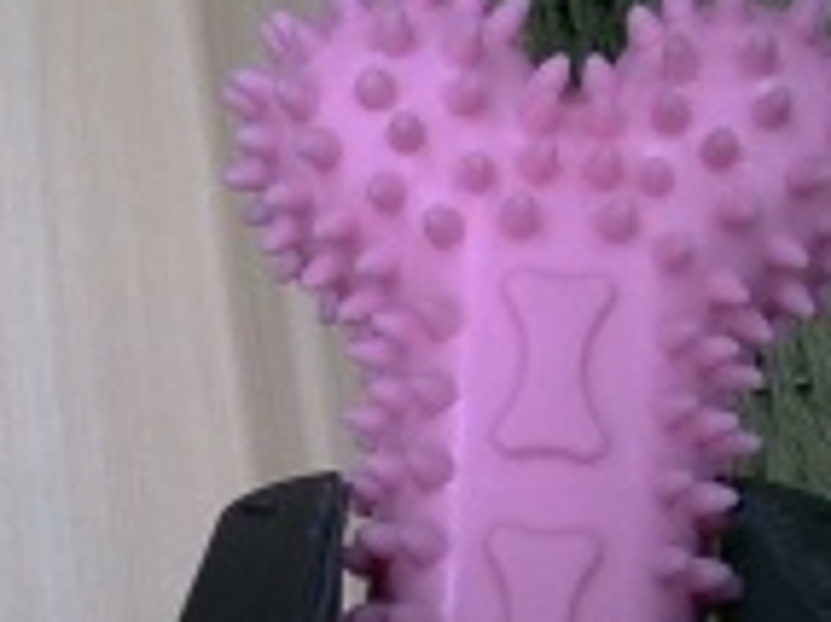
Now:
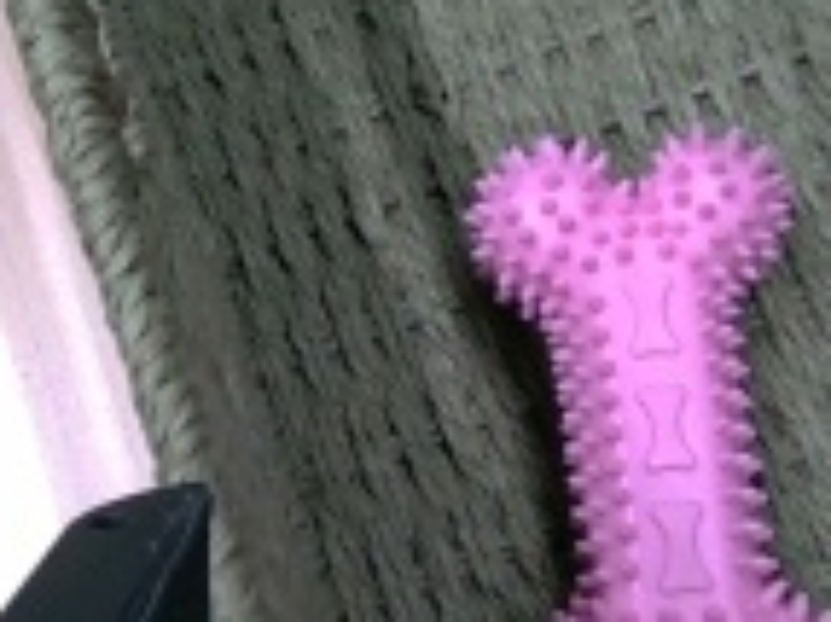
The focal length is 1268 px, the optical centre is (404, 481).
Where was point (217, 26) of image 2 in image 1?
hidden
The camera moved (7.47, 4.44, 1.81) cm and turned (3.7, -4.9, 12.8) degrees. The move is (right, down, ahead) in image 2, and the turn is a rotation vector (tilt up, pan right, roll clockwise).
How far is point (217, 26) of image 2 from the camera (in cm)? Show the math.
Same point in image 1: hidden, so can't triangulate
Depth ≈ 27.6 cm
